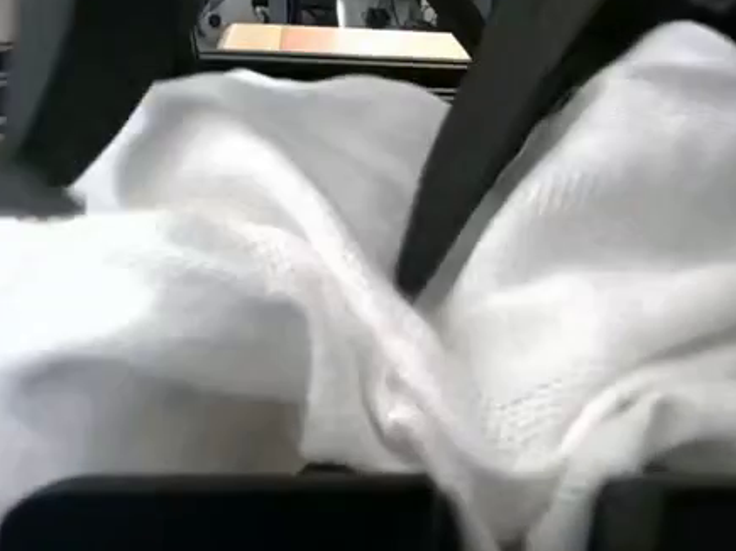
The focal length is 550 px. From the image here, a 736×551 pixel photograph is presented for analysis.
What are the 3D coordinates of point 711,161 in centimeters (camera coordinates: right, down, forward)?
(5.3, -1.8, 8.1)

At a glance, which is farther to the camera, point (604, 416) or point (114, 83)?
point (114, 83)

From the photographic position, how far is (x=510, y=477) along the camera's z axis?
65 millimetres

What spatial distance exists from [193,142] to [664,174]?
0.265 ft

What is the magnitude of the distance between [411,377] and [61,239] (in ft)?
0.204

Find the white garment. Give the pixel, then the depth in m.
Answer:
(520, 470), 0.065 m

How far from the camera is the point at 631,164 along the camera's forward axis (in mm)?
79

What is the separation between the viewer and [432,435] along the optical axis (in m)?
0.067

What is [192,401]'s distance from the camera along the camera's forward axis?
8.3 cm

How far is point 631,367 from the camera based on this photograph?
0.237 ft

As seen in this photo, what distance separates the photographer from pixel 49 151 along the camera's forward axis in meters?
0.087

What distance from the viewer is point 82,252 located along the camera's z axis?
8.9cm

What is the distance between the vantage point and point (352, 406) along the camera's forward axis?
7.6cm

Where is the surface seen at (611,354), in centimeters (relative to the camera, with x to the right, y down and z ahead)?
(3.3, 1.1, 7.2)

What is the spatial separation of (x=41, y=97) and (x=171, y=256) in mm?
30

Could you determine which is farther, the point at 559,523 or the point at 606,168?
the point at 606,168

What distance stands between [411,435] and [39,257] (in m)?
0.068
